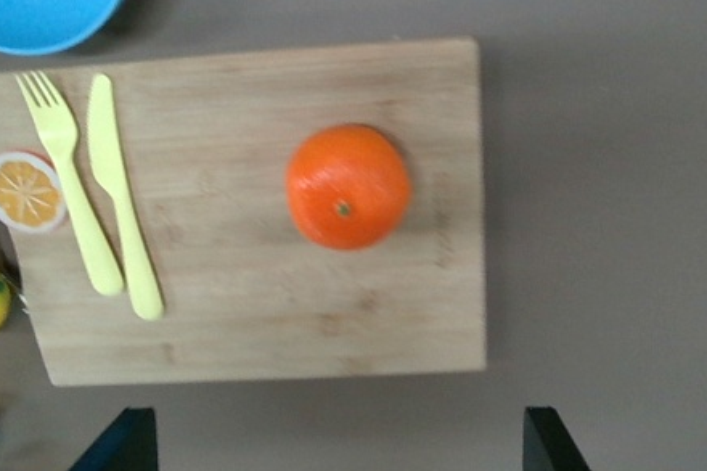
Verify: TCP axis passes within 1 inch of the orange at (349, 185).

no

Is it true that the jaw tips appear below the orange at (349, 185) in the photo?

yes

